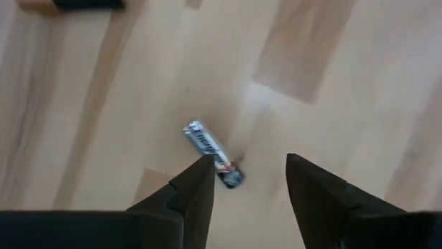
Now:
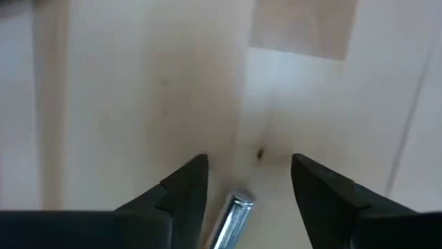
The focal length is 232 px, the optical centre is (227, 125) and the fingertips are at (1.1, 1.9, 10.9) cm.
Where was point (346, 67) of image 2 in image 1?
[313, 109]
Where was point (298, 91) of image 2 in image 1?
[277, 118]
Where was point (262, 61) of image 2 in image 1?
[257, 91]
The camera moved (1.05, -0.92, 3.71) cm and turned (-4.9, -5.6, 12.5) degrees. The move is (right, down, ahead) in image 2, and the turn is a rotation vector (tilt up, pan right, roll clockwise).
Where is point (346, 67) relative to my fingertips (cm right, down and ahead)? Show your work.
In image 1: (313, 109)
Lens distortion: small, but the point shifts too little to triangulate reliably
Depth ≈ 10.5 cm
Right of the camera = (x - centre x) × depth / focal length = (346 - 227) × 10.5 / 232 = 5.4 cm
Down from the camera = (y - centre y) × depth / focal length = (67 - 125) × 10.5 / 232 = -2.6 cm
From the fingertips = (right, down, depth) - fingertips = (5.4, -2.6, 10.5) - (1.1, 1.9, 10.9) = (4.3, -4.5, -0.4) cm
Would the fingertips close on that exact spot? no
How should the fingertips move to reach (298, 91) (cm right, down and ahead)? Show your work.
In image 1: (277, 118)
Lens distortion: small
With the camera's turn undone = (277, 118) rotated by (4.9, 5.6, -12.5) degrees = (297, 84)
Disparity in y = 84 - 91 = -7 px, too small to triangulate
Depth ≈ 10.5 cm
Right of the camera = (x - centre x) × depth / focal length = (298 - 227) × 10.5 / 232 = 3.2 cm
Down from the camera = (y - centre y) × depth / focal length = (91 - 125) × 10.5 / 232 = -1.5 cm
From the fingertips = (right, down, depth) - fingertips = (3.2, -1.5, 10.5) - (1.1, 1.9, 10.9) = (2.1, -3.4, -0.4) cm
Would the fingertips close on that exact spot? no
